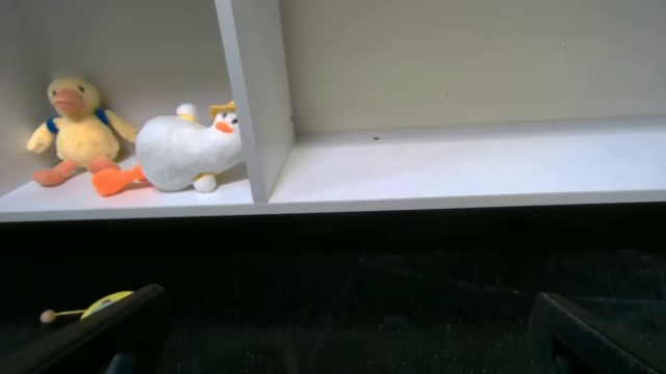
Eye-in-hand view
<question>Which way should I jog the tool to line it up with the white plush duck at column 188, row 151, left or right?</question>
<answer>Pretty sure it's left.</answer>
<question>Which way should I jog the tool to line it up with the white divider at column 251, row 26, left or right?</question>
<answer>Pretty sure it's left.</answer>
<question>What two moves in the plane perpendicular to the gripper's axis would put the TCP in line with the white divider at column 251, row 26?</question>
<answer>It's 74 millimeters left and 60 millimeters up in the gripper's frame.</answer>
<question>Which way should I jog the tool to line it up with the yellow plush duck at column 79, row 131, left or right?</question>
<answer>Pretty sure it's left.</answer>
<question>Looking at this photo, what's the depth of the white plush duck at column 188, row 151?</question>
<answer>I'd estimate 330 millimeters.</answer>
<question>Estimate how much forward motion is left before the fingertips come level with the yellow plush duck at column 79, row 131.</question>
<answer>About 313 millimeters.</answer>
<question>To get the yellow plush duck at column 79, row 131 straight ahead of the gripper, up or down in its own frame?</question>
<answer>You'd move down.</answer>
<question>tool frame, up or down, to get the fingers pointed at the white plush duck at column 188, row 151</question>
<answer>It's down in the gripper's frame.</answer>
